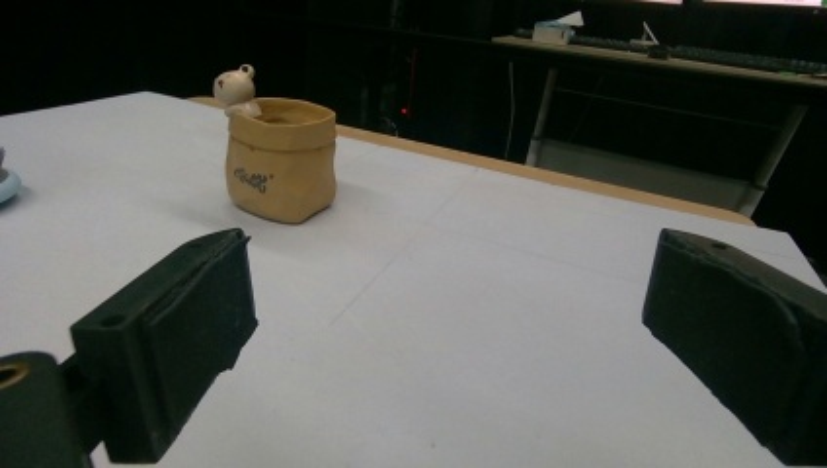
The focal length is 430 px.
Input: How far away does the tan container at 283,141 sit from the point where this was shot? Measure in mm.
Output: 288 millimeters
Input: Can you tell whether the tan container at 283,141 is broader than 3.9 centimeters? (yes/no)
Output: Yes
